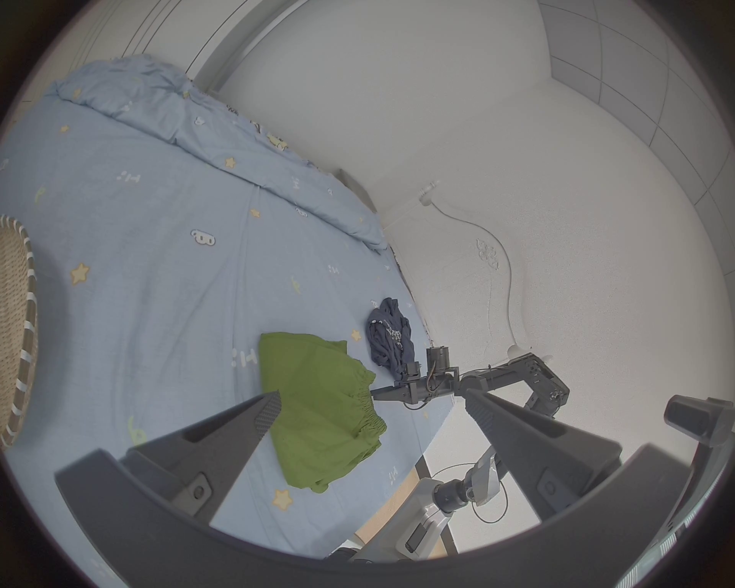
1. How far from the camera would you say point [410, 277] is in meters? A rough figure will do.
The image puts point [410, 277] at a depth of 1.3 m.
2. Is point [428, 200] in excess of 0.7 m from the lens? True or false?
true
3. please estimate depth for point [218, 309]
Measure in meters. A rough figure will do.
The camera is separated from point [218, 309] by 0.3 m.
